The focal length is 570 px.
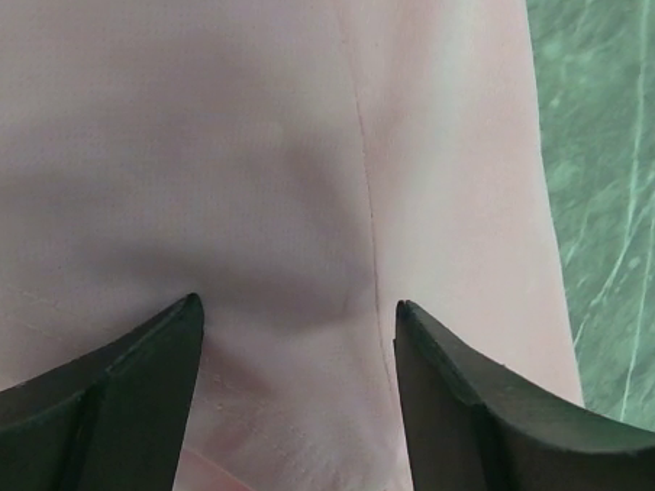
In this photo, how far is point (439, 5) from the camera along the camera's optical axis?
0.169 meters

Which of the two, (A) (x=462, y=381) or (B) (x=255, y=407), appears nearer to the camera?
(A) (x=462, y=381)

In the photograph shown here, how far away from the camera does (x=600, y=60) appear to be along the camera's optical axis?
22.0 centimetres

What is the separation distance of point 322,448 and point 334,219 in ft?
0.240

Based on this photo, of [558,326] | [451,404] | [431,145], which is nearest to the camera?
[451,404]

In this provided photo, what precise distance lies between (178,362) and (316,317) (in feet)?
0.164

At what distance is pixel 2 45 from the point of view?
0.371 feet

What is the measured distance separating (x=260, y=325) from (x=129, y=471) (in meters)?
0.066

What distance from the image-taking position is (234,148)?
14.2 cm

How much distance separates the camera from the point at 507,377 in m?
0.094

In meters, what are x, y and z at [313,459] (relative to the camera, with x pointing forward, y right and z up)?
(0.178, -0.004, -0.067)

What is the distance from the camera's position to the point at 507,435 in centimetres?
6.7

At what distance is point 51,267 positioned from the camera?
128 mm

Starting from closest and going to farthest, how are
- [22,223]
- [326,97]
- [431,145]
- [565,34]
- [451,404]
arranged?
[451,404] → [22,223] → [326,97] → [431,145] → [565,34]

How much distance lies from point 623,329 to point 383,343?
6.03 inches

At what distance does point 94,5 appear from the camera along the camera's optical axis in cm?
11.9

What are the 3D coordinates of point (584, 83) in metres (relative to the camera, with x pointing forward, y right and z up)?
(0.218, 0.099, 0.062)

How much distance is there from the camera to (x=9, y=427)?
6.3 cm

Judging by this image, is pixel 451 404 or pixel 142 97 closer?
pixel 451 404

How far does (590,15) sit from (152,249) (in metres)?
0.181

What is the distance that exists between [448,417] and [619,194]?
0.197 meters

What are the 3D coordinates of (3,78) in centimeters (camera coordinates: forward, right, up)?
(11.4, -6.7, 3.4)
